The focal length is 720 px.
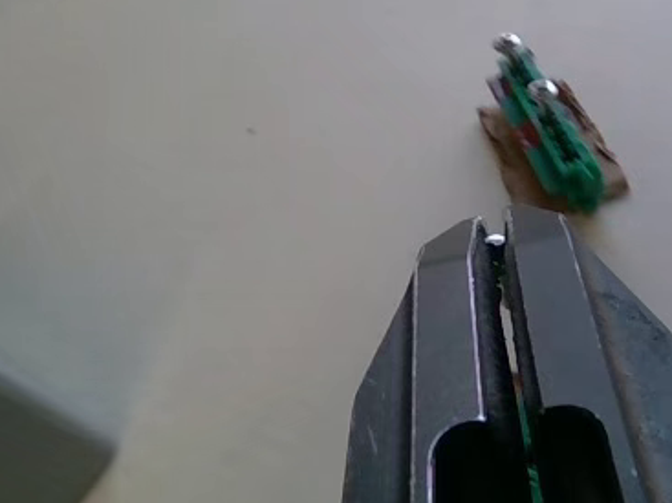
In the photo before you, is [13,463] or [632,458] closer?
[632,458]

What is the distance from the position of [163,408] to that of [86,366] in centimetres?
2.7

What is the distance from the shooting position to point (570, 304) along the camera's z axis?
71 mm

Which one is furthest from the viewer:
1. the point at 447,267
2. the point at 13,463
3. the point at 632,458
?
the point at 13,463

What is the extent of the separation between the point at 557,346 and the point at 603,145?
0.373ft

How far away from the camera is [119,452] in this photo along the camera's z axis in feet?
0.558

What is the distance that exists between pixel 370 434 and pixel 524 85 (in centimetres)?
12.4

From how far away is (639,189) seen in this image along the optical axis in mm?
162

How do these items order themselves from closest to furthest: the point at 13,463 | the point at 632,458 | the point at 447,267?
the point at 632,458
the point at 447,267
the point at 13,463

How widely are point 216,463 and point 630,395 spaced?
115 mm

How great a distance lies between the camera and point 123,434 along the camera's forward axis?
172 mm

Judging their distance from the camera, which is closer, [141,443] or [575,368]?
[575,368]

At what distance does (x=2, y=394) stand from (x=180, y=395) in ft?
0.130

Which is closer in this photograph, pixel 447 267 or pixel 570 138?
pixel 447 267

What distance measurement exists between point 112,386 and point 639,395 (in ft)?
0.471

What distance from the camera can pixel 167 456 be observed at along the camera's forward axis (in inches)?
6.48

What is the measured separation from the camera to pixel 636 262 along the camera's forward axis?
15.4 cm

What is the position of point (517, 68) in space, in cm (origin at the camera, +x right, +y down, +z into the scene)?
(4.5, -4.5, 17.2)

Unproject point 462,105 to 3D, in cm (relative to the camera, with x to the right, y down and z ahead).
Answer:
(3.5, -4.0, 19.4)

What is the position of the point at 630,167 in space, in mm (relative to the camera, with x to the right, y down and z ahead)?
(71, -20, 166)

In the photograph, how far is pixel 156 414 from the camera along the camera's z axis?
0.171 m

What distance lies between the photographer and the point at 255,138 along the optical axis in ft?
0.674

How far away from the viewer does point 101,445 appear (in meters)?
0.168
